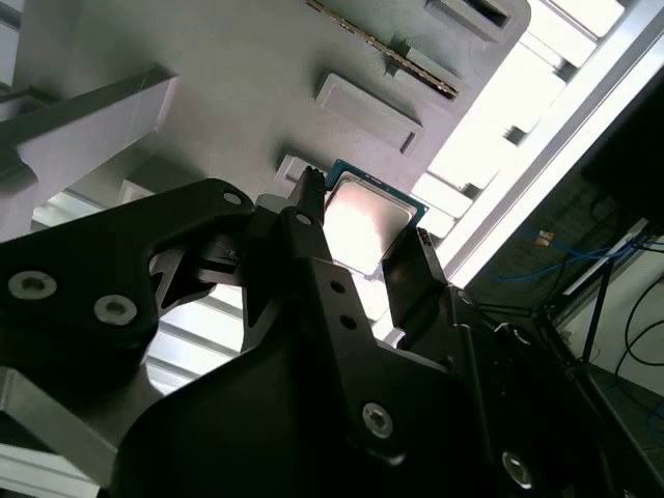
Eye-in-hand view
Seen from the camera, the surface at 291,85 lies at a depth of 0.214m.
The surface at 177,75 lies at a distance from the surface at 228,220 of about 0.145m.
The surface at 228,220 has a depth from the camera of 0.106m.
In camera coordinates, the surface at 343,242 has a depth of 0.153m.
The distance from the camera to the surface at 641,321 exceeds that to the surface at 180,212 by 1.132m.
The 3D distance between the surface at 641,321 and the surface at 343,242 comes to 1.443m.
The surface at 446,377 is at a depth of 0.089m.
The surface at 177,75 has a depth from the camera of 0.212m.
